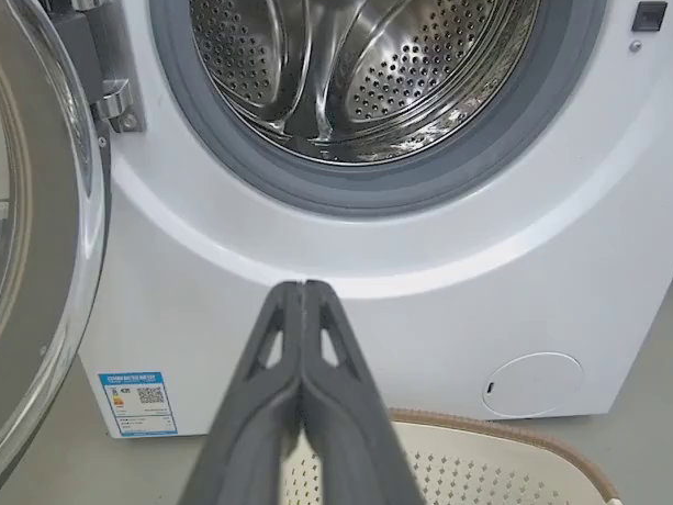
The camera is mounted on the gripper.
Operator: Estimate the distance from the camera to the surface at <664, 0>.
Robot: It's roughly 40.8 cm from the lens.
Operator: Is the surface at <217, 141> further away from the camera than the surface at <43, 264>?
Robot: yes
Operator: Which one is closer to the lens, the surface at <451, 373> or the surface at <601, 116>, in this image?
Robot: The surface at <601, 116>, I think.
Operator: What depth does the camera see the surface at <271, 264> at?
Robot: Maybe 51.4 cm.
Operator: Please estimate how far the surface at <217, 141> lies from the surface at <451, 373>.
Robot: Just about 35.5 cm.
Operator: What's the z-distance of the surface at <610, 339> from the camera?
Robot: I'd estimate 58.4 cm.
